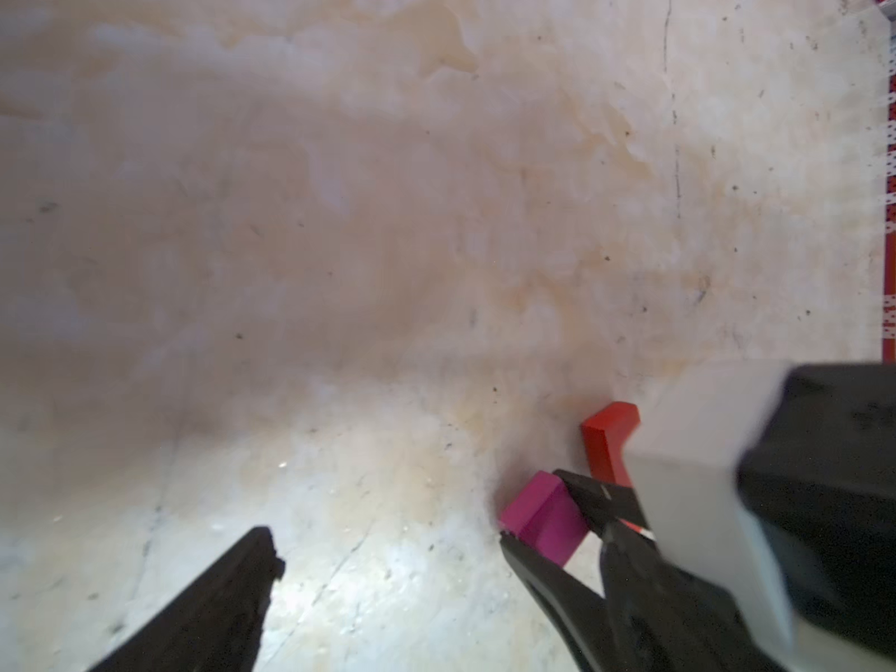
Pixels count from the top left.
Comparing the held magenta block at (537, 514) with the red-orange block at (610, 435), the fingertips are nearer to the held magenta block.
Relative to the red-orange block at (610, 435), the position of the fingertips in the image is lower.
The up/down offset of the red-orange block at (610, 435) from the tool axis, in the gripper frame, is 40 mm down.
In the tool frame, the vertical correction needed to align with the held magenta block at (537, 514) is 50 mm down.
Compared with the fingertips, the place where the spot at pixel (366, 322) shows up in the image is higher.
